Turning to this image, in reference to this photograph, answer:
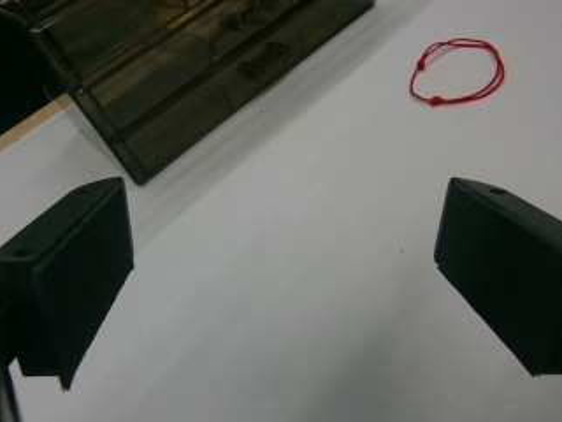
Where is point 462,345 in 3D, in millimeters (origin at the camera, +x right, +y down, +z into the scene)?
(59, 44, 128)

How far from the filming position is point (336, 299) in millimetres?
151

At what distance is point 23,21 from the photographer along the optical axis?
16.6 centimetres

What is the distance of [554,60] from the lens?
0.207 m

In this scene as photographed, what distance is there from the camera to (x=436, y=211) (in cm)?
16.5

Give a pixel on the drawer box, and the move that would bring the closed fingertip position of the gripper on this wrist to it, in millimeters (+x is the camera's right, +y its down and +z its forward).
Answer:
[185,71], offset (-60, -85, 112)

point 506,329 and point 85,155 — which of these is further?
point 85,155

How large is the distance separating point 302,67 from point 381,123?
9.6 centimetres

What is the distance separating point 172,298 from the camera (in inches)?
6.83

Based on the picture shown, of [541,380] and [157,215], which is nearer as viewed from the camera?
[541,380]

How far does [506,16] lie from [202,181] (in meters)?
0.217

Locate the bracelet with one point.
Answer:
(455, 71)

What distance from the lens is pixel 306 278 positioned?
0.161 metres

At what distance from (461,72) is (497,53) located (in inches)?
0.88

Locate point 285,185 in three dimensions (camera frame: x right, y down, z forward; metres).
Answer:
(0.002, -0.013, 0.202)

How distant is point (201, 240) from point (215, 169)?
54 mm

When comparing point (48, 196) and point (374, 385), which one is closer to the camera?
point (374, 385)

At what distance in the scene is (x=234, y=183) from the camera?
21.5 cm

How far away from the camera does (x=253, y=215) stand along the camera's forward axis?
194 mm
